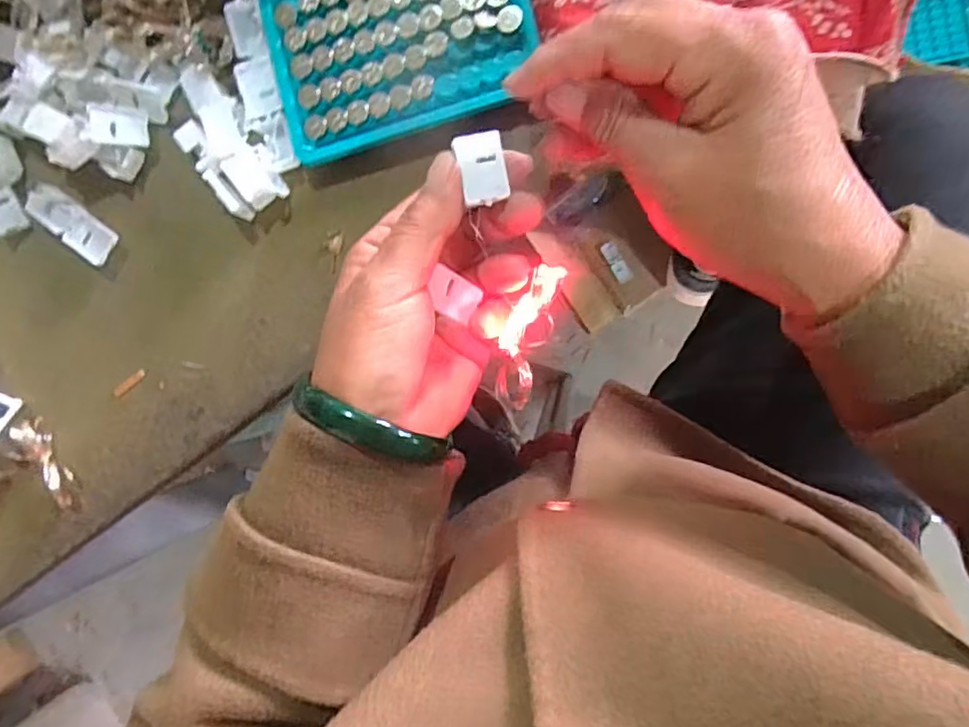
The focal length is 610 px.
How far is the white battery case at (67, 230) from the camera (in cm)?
33.8
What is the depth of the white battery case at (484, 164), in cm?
24.5
